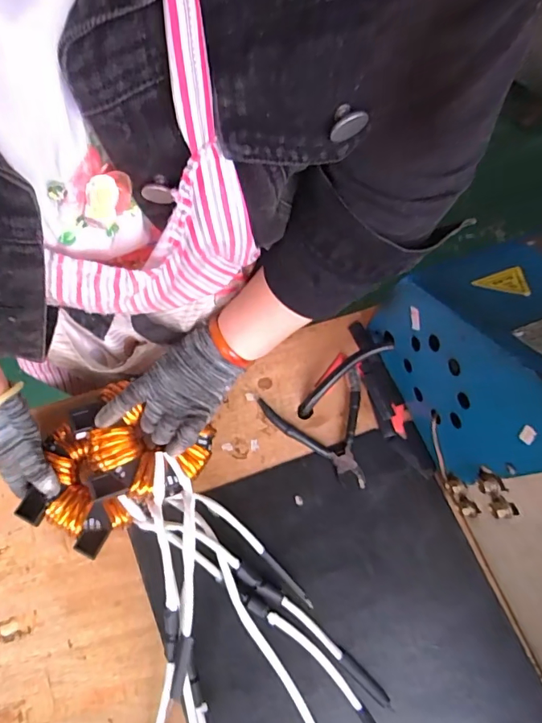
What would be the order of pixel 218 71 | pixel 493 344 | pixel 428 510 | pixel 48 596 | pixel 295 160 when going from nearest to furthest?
pixel 218 71 → pixel 295 160 → pixel 493 344 → pixel 48 596 → pixel 428 510

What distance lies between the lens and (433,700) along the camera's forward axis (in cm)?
50.2

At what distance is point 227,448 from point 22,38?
0.47 meters

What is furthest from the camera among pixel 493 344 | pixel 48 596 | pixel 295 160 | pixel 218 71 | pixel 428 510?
pixel 428 510

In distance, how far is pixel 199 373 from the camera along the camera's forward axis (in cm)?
45.1

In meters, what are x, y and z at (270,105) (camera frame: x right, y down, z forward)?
(-0.002, -0.108, 0.202)

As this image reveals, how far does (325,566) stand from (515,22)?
19.50 inches

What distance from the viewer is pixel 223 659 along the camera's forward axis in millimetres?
485

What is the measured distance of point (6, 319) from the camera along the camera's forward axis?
22.9 cm

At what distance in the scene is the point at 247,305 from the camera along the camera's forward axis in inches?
16.66

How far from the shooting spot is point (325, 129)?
210 mm

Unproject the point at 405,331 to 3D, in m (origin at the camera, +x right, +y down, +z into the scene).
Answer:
(0.146, -0.032, 0.550)

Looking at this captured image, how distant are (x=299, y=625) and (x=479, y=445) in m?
0.27

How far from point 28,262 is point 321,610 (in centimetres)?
48.1

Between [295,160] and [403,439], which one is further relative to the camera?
[403,439]

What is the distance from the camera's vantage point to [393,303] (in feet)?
1.85

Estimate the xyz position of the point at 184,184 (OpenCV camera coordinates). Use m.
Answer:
(-0.041, -0.080, 0.210)

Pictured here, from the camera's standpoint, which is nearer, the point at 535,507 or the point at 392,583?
the point at 535,507

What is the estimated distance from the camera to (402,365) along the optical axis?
22.84 inches

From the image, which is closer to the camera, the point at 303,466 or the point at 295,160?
the point at 295,160

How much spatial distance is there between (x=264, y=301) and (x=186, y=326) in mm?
103

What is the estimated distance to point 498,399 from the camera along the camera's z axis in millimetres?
437

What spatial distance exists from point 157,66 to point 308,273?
0.20 metres
